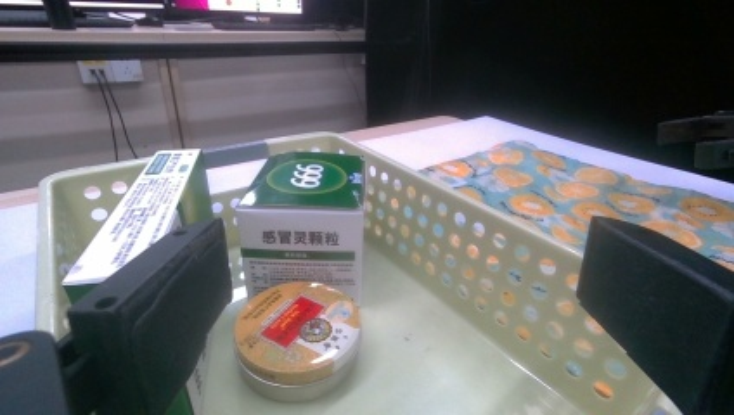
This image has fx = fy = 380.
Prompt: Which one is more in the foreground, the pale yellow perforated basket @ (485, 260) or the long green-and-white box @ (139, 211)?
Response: the long green-and-white box

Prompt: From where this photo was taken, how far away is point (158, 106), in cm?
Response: 137.4 cm

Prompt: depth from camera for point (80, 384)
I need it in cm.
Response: 5.4 cm

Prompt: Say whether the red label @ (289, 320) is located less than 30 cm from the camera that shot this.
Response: yes

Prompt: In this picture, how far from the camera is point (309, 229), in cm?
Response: 22.7 cm

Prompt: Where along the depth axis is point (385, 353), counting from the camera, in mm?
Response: 226 mm

